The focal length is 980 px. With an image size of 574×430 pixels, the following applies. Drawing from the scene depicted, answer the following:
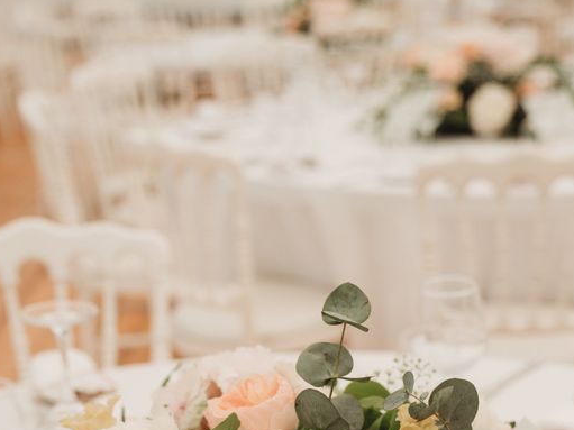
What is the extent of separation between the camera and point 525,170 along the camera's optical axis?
228 cm

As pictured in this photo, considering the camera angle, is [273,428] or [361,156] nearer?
[273,428]

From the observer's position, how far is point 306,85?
3290 millimetres

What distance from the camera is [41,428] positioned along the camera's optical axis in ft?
4.54

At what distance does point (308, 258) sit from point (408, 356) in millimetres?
1874

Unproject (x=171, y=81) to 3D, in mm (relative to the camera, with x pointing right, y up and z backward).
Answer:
(-722, 834, -6087)

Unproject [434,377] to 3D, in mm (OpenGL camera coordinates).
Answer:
(199, -220, -1322)

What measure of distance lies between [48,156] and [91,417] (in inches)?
95.8

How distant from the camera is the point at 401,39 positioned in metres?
5.27

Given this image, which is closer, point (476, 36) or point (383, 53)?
point (476, 36)

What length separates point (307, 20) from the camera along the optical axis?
463 centimetres

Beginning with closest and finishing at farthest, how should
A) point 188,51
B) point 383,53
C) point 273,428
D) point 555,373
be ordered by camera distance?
point 273,428, point 555,373, point 383,53, point 188,51

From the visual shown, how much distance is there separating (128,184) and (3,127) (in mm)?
4537

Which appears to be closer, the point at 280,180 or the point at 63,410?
the point at 63,410

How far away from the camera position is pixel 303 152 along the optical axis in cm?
314

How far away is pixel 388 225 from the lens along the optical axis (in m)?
2.74

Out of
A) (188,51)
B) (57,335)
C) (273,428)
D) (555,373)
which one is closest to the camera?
(273,428)

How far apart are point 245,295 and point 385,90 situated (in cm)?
171

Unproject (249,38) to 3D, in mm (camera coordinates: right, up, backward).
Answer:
(-233, 1106, -6109)

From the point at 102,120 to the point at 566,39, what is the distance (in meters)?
4.60

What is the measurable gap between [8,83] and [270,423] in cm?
820

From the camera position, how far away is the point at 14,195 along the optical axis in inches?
240

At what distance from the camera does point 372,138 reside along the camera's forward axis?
10.7ft
